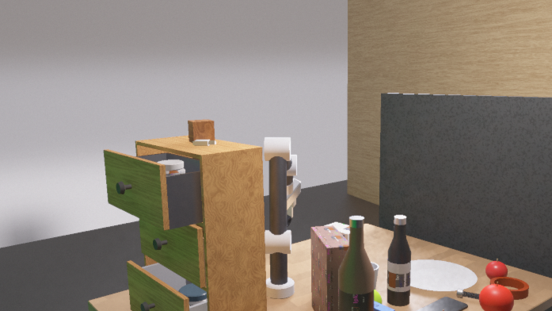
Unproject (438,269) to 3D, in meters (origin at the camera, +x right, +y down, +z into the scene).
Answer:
(0.492, 0.345, 1.525)

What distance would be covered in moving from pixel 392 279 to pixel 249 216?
44.1cm

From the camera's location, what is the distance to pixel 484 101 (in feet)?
5.426

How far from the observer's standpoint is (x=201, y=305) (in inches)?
42.72

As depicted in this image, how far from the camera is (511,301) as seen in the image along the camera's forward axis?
1.202 meters

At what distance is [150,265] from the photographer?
51.92 inches

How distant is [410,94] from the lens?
189.0cm

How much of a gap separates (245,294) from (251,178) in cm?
26.4

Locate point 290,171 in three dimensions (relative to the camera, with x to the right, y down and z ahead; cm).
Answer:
(4.3, 4.9, 152.2)

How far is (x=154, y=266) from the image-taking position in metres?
1.320

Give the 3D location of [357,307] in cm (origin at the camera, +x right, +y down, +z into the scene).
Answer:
(16.8, 31.2, 103.6)

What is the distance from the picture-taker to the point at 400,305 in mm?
1298

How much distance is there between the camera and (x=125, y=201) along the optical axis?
1.148m

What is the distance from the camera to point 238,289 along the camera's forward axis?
3.684 feet
